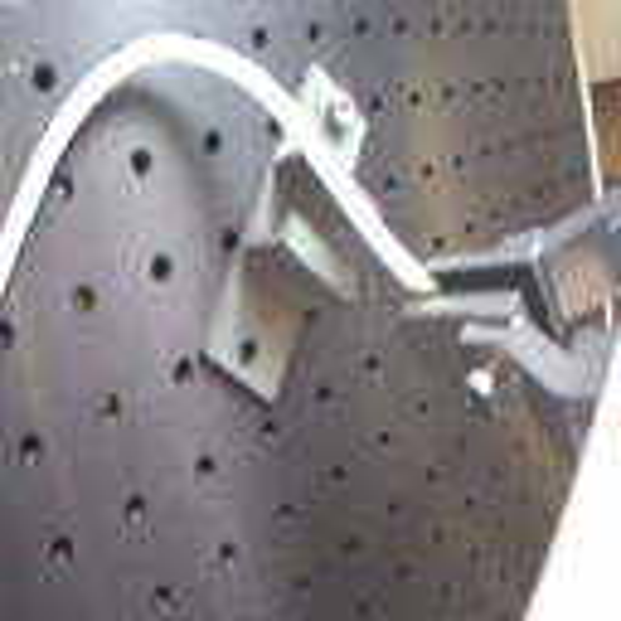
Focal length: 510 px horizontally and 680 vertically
nearer to lens (the fixture at (274,240) / the spot at (526,60)) ... The fixture at (274,240)
nearer to lens (the spot at (167,560) / the spot at (482,162)) ... The spot at (167,560)
nearer to lens (the spot at (395,157) / the spot at (502,458)) ... The spot at (395,157)
the spot at (230,167) camera distance ... 0.161 metres
the spot at (147,114) depth from viewpoint ... 0.144 metres
the fixture at (274,240) to the spot at (395,157) straight line ... 0.082 metres
